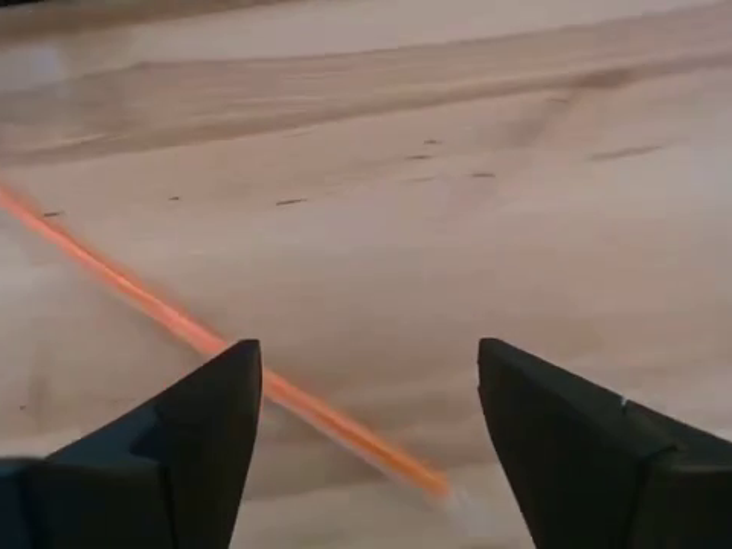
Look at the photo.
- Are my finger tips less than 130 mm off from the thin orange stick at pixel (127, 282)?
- yes
